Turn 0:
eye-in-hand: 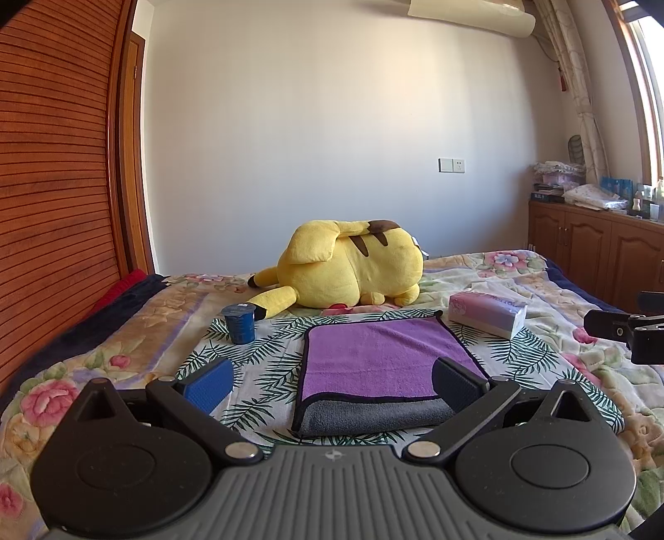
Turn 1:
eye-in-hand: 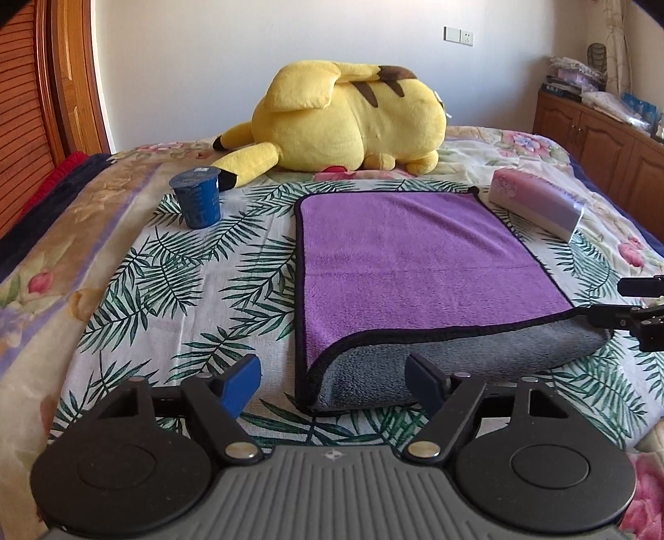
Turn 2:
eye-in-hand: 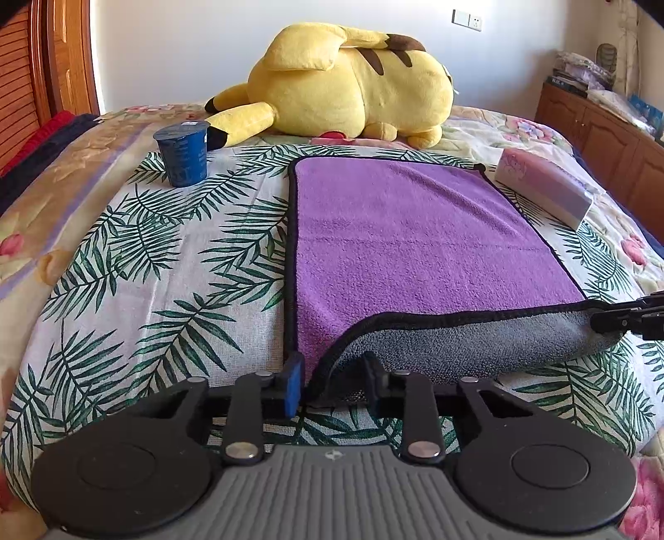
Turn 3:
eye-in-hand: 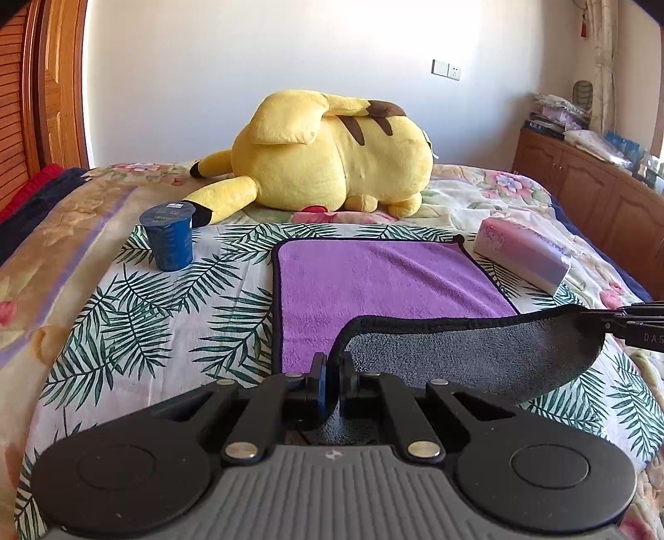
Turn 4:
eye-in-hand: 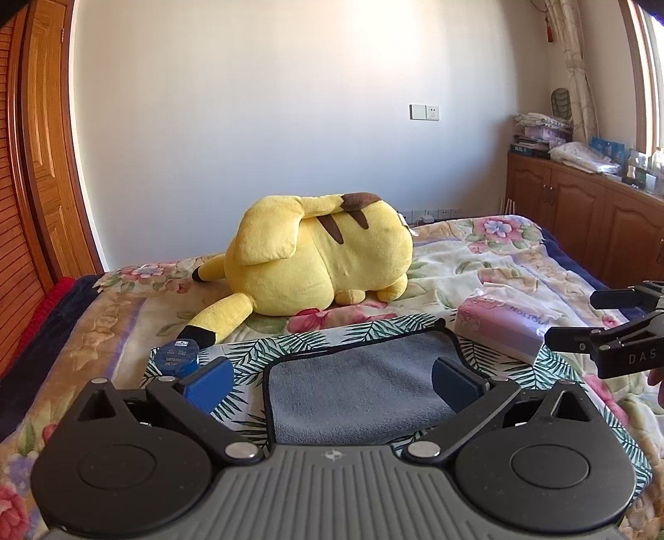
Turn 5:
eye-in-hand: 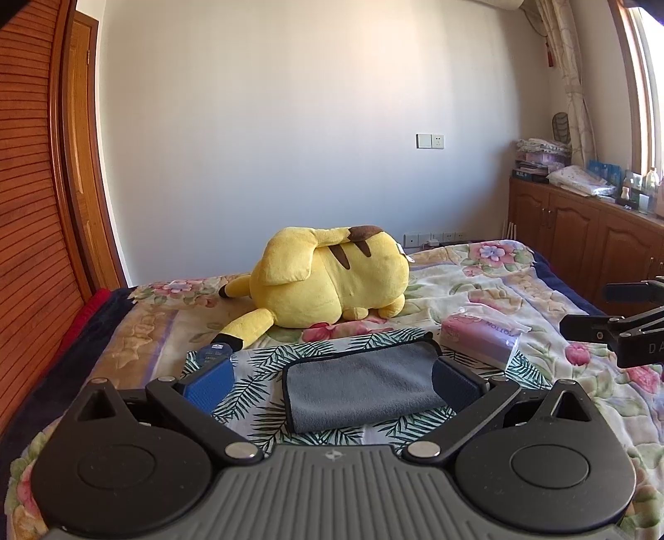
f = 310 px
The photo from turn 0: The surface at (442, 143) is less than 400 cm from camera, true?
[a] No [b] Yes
b

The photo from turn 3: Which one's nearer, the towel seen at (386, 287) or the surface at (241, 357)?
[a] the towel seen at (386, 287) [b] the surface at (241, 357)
b

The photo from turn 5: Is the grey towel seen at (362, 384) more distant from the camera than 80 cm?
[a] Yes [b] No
b

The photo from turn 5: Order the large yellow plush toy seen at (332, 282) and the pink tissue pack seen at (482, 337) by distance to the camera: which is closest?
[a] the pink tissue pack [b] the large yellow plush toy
a

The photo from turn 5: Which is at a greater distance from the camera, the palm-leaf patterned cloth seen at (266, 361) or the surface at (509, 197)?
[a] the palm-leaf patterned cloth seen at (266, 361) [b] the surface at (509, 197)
b

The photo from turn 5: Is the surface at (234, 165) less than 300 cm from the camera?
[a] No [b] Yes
b

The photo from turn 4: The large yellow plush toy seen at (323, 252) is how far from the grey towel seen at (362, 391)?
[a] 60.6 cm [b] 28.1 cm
b

